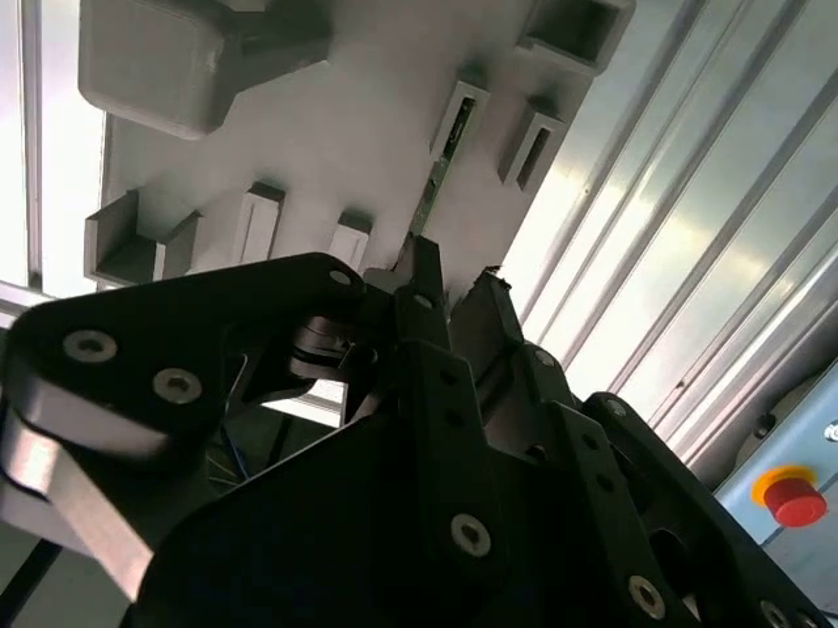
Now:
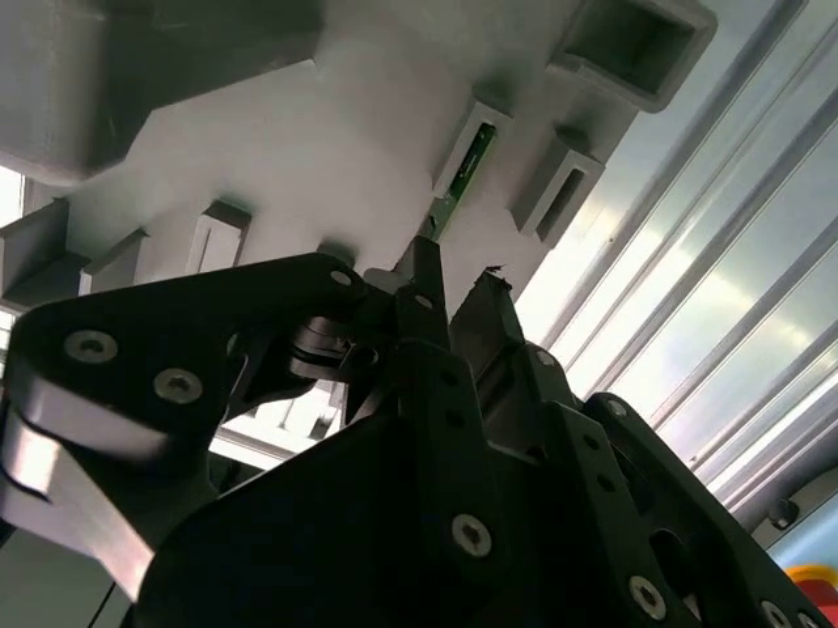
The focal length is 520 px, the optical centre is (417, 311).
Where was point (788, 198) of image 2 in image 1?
[731, 140]
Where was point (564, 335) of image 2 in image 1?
[553, 279]
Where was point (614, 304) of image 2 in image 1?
[594, 245]
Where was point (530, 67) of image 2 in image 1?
[501, 50]
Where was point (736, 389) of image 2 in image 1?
[710, 315]
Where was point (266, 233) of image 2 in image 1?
[298, 206]
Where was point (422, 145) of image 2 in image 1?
[419, 122]
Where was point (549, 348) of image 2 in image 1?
[542, 289]
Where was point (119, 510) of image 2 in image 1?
on the gripper
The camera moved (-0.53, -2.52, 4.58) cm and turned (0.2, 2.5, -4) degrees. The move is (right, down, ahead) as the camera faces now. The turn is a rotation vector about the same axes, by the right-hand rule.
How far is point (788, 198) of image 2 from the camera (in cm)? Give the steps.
In image 1: (731, 140)
Lens distortion: small
With the camera's turn undone = (731, 140) rotated by (-0.2, -2.5, 4) degrees = (711, 167)
Shift in x = 711 - 788 = -77 px
Pixels from centre = 711 - 417 = 294 px
Depth = (focal length * move right - pixels from centre * move ahead) / shift = (520 * (-0.53) - 294 * 4.58) / (-77) = (-275.6 - 1346.52) / (-77) = -1622.12 / (-77) = 21.1 cm
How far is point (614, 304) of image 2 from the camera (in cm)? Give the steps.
In image 1: (594, 245)
Lens distortion: small
With the camera's turn undone = (594, 245) rotated by (-0.2, -2.5, 4) degrees = (573, 259)
Shift in y = 259 - 304 = -45 px
Pixels from centre = 259 - 311 = -52 px
Depth = (focal length * move down - pixels from centre * move ahead) / shift = (520 * (-2.52) - (-52) * 4.58) / (-45) = (-1310.4 - (-238.16)) / (-45) = -1072.24 / (-45) = 23.8 cm
